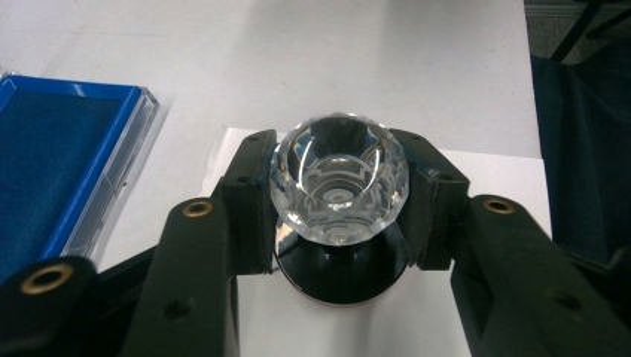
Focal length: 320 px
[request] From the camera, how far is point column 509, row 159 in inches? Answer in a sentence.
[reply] Measured from the camera, point column 509, row 159 is 5.7 in away.
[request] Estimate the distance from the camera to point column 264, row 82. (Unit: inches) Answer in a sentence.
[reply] The camera depth at point column 264, row 82 is 7.0 in.
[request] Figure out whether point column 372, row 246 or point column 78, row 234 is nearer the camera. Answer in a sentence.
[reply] Comparing how far point column 78, row 234 and point column 372, row 246 are from the camera, the nearer is point column 372, row 246.
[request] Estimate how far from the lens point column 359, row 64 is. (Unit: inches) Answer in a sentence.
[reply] Point column 359, row 64 has a depth from the camera of 6.9 in.
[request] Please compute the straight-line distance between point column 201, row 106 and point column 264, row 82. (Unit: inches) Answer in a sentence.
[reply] The real-world distance between point column 201, row 106 and point column 264, row 82 is approximately 1.4 in.
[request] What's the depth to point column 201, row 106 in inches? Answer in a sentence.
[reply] The camera depth at point column 201, row 106 is 6.9 in.
